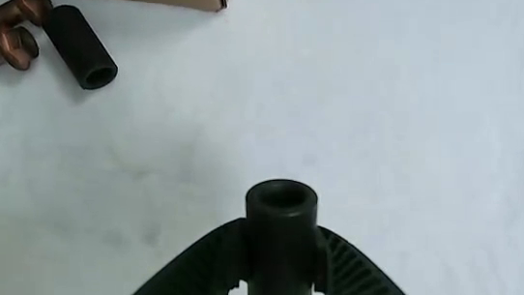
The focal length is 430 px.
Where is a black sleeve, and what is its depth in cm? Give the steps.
Position in the image: (281, 265)
Edge pixels: (249, 250), (319, 251)
Apparent size = sqrt((319 - 249)**2 + (251 - 250)**2) = 70 px
Actual size ~ 2.1 cm
Depth = focal length * actual size / apparent size = 430 * 2.1 / 70 = 12.9 cm
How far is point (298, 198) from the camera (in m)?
0.129
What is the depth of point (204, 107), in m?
0.204
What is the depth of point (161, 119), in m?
0.203
